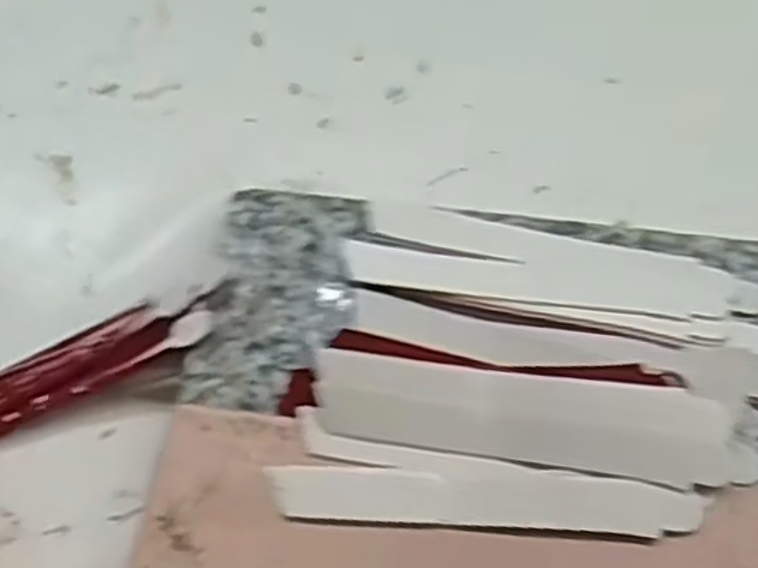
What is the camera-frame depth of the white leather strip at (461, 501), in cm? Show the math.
Opposite edges: (272, 487), (704, 509)
True size parallel to the image plane: about 18.2 cm
Apparent size = sqrt((704 - 272)^2 + (509 - 487)^2) = 433 px
Focal length: about 900 px
Distance from the camera = focal length * true size / apparent size = 900 * 18.2 / 433 = 37.8 cm
